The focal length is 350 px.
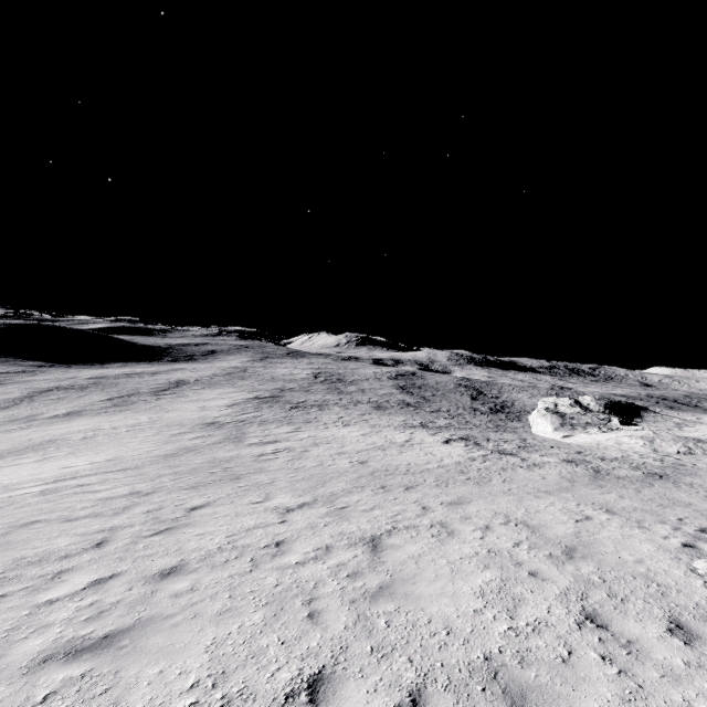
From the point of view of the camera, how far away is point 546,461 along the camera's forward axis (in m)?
19.0

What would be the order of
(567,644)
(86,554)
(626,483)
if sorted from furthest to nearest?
(626,483) → (86,554) → (567,644)

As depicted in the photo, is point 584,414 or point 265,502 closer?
point 265,502

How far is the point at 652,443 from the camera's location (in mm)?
28438

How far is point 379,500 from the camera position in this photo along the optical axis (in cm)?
1120

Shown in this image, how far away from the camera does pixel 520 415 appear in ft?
191

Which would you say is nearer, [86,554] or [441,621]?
[441,621]

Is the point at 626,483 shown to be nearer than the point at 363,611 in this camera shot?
No

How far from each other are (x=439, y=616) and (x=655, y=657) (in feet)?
8.70

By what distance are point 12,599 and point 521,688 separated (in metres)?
7.89

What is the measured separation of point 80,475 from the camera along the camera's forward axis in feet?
51.3

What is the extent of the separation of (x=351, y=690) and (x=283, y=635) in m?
1.35

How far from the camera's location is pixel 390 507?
10531 millimetres

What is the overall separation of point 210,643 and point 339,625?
1769 mm

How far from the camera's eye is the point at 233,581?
6.39 meters

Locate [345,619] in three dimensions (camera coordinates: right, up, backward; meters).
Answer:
(-0.12, -3.97, -5.28)

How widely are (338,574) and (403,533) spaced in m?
2.49

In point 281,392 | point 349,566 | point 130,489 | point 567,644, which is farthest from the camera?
point 281,392

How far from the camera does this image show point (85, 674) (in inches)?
169

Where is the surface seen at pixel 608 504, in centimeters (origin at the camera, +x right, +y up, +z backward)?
(783, -464, -1088)

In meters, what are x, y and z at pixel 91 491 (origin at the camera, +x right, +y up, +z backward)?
(-9.40, -4.93, -12.67)

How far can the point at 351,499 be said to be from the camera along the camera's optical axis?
11.3 m

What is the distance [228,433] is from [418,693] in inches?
1093
